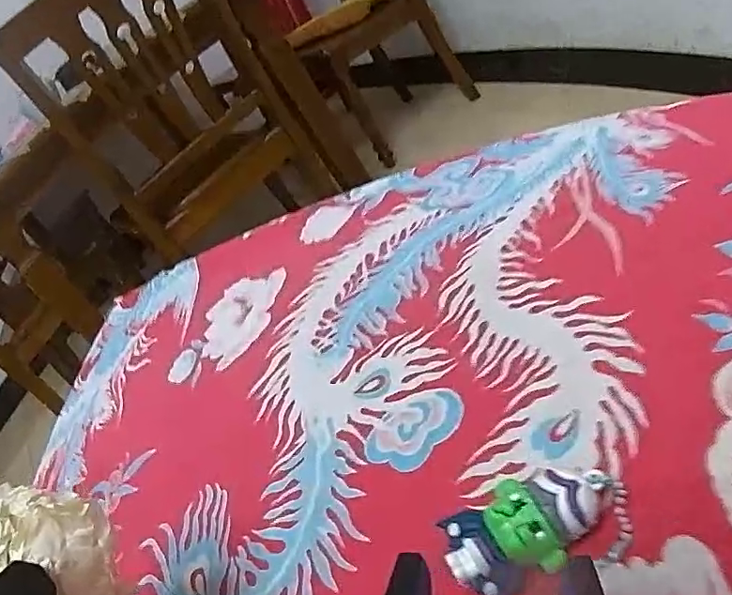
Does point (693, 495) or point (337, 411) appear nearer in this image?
point (693, 495)

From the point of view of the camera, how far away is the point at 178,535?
0.230 meters

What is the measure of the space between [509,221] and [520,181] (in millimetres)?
34

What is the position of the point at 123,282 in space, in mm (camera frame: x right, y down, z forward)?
(-638, -67, 1425)

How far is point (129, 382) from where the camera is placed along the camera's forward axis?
1.154 ft

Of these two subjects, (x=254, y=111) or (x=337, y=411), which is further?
(x=254, y=111)

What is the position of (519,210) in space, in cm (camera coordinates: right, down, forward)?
(7.1, -4.3, 26.7)

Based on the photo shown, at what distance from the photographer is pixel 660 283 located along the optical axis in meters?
0.193

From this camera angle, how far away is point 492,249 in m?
0.255

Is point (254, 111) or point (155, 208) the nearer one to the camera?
point (155, 208)

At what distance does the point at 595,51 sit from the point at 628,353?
1535mm

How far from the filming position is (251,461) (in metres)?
0.237

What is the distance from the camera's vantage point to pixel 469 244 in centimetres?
26.6

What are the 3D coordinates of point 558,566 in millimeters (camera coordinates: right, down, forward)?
(50, 71, 136)

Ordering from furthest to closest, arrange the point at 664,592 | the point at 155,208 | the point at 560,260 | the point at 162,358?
the point at 155,208, the point at 162,358, the point at 560,260, the point at 664,592

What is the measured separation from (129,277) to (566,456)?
1.467m

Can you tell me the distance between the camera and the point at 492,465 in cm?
17.5

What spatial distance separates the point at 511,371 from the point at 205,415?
15.8 cm

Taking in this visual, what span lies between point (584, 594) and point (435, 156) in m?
1.594

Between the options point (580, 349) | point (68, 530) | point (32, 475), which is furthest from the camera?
point (32, 475)

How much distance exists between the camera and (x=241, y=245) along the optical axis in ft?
1.305

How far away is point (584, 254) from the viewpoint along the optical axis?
0.735ft

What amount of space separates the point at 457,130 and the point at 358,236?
1460mm
